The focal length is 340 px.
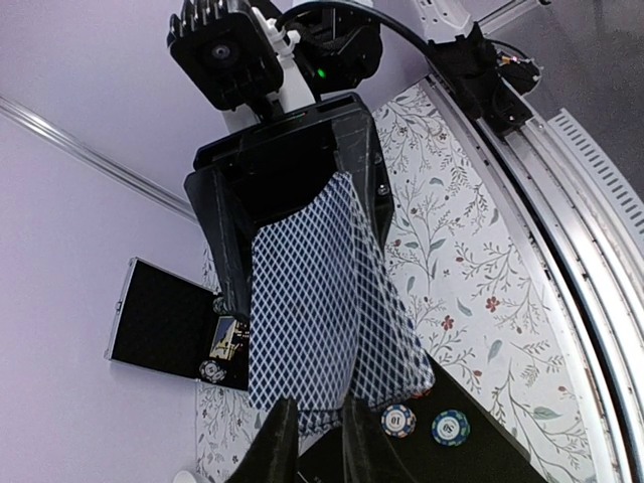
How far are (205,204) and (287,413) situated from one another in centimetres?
11.1

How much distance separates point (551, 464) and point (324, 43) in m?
0.46

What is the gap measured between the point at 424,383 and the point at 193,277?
0.85 m

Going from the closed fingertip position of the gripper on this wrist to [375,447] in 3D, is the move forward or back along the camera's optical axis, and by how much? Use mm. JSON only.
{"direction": "back", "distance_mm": 28}

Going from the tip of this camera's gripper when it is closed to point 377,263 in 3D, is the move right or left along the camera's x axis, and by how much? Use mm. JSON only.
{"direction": "right", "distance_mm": 19}

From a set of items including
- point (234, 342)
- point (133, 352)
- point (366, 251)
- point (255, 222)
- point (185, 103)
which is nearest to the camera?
point (366, 251)

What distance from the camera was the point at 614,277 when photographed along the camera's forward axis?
0.28 meters

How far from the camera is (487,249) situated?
41.2 cm

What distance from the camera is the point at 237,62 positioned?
0.13 metres

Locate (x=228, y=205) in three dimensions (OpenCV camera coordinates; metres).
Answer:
(-0.045, -0.016, 0.166)

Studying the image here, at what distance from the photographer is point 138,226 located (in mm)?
786

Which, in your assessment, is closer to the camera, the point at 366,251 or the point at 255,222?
the point at 366,251

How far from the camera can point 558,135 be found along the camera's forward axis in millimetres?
391

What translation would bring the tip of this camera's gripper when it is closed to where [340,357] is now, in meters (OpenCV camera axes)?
(0.007, -0.012, 0.016)

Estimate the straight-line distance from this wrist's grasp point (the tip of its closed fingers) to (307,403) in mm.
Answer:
21

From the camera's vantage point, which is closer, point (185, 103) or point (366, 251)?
point (366, 251)

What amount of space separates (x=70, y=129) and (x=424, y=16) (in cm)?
81.1

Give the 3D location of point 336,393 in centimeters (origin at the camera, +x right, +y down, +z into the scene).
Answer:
(0.6, 5.2, 10.6)

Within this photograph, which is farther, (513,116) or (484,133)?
(484,133)

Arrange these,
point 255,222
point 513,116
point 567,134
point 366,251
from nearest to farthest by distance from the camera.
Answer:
1. point 366,251
2. point 255,222
3. point 567,134
4. point 513,116

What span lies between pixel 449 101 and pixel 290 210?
50.1 centimetres

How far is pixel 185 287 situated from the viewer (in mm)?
672

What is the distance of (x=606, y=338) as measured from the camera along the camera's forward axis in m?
0.27

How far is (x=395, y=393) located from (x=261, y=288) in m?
0.08

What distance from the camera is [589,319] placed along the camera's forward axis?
29.5 cm

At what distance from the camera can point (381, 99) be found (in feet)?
2.31

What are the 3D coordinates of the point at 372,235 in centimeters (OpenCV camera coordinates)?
(1.9, 0.0, 12.1)
